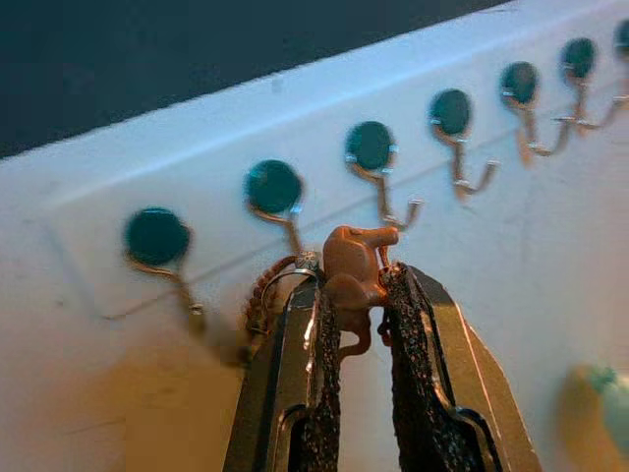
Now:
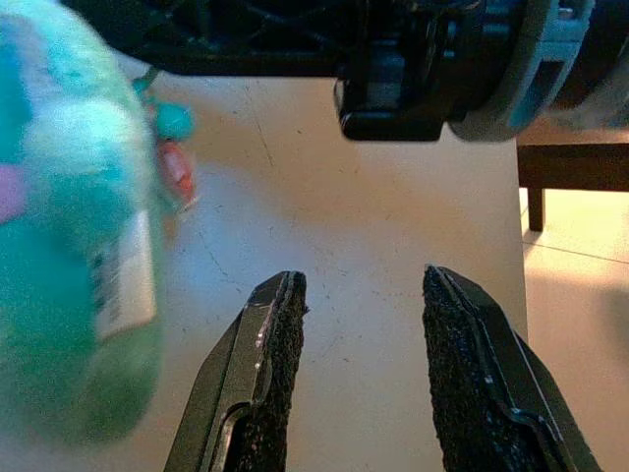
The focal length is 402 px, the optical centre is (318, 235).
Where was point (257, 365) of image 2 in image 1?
on the gripper
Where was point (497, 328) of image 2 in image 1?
on the gripper
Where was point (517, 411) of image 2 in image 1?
on the gripper
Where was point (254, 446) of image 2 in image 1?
on the gripper
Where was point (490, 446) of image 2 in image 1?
on the gripper
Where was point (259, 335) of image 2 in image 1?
on the gripper
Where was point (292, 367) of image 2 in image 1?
on the gripper
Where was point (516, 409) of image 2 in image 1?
on the gripper
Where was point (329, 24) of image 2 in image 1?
out of view
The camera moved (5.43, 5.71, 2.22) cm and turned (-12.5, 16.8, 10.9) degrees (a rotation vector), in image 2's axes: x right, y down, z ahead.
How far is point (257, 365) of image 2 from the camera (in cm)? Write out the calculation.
Match in image 1: it moves with the camera, so can't triangulate
Depth by eye ≈ 7.3 cm
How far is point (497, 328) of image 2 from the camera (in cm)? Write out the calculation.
Match in image 1: it moves with the camera, so can't triangulate
Depth by eye ≈ 7.8 cm
